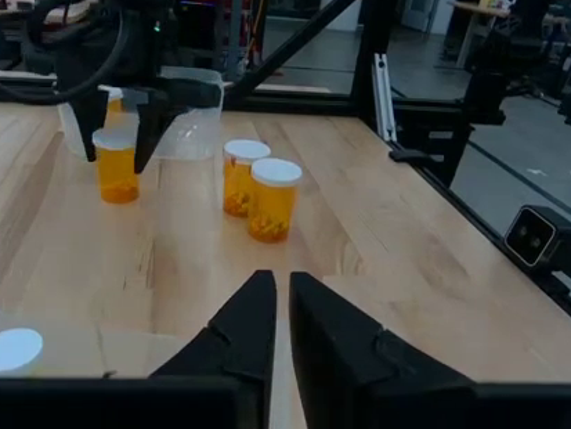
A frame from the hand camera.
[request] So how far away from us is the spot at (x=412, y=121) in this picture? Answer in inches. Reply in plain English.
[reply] The estimated depth of the spot at (x=412, y=121) from the camera is 31.0 inches.
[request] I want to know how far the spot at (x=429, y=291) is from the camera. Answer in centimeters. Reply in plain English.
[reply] The camera is separated from the spot at (x=429, y=291) by 39.0 centimeters.
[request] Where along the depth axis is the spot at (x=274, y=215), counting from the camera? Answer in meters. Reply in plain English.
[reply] The range from the camera to the spot at (x=274, y=215) is 0.407 meters.
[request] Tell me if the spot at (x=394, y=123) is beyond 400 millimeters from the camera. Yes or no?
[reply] Yes.
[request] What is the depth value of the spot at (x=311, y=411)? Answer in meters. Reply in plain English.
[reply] In this image, the depth of the spot at (x=311, y=411) is roughly 0.086 meters.
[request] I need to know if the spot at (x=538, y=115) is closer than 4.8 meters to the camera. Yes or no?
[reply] Yes.
